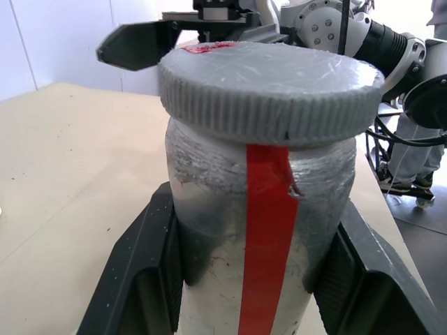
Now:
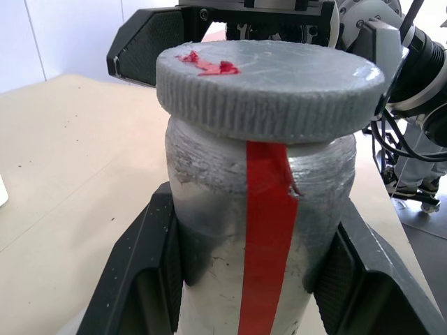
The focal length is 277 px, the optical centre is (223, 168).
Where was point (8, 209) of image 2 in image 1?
[3, 223]
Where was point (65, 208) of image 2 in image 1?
[60, 220]
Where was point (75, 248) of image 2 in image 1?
[72, 261]
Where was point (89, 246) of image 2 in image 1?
[85, 257]
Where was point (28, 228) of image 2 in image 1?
[24, 242]
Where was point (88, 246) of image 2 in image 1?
[84, 257]
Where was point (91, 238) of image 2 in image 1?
[87, 249]
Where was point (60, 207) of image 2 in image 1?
[55, 219]
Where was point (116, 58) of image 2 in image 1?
moved
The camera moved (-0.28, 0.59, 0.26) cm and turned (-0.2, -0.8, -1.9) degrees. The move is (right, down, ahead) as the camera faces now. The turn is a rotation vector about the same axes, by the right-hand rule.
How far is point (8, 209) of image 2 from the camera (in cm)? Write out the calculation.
In image 1: (3, 223)
Lens distortion: too large to triangulate
Depth ~ 27.6 cm
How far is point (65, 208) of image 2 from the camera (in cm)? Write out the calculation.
In image 1: (60, 220)
Lens distortion: small
Without the rotation = (60, 220) rotated by (0.2, 0.8, 1.9) degrees = (64, 213)
Disparity in y = 213 - 208 = 5 px, too small to triangulate
Depth ~ 28.6 cm
